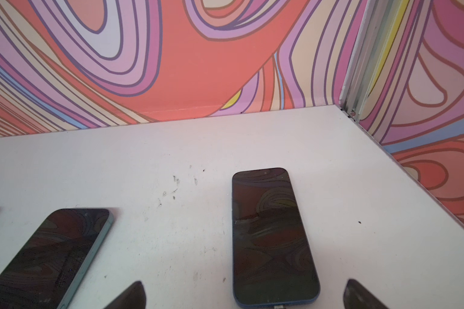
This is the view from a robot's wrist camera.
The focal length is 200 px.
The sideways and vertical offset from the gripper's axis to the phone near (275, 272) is 2.4 centimetres to the right and 5.9 centimetres down.
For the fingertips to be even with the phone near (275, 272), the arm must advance 5.9 centimetres.
